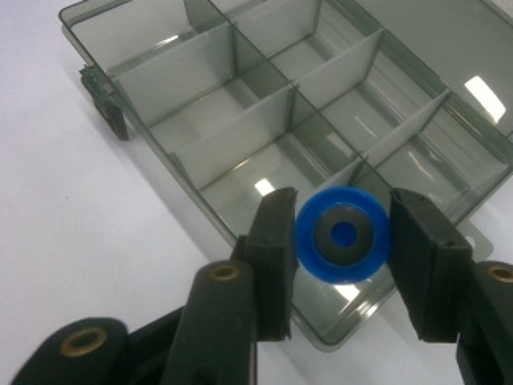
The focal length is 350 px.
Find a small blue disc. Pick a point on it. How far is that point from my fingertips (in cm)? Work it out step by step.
Where the fingertips would meet: at (337, 212), depth ~ 11.2 cm
Small blue disc: at (337, 199), depth ~ 8.7 cm
Forward = object depth - fingertip depth = 8.7 - 11.2 = -2.5 cm
Right of the fingertips ~ -0.2 cm
Down from the fingertips ~ -0.5 cm
Straight-line distance = sqrt(forward**2 + right**2 + down**2) = sqrt((-2.5)**2 + (-0.2)**2 + (-0.5)**2) = 2.6 cm
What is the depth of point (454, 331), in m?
0.073
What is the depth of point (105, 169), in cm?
17.8
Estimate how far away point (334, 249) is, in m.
0.086
